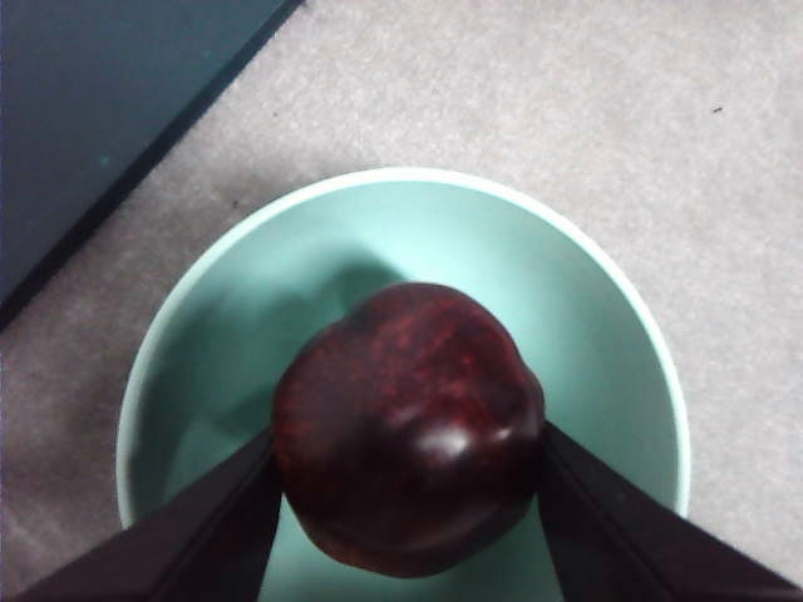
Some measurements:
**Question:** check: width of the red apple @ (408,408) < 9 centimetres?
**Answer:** yes

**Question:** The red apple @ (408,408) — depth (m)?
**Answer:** 0.089

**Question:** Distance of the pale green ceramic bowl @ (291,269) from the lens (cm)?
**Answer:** 15.2

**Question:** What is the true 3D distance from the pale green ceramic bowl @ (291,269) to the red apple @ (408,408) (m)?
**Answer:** 0.075

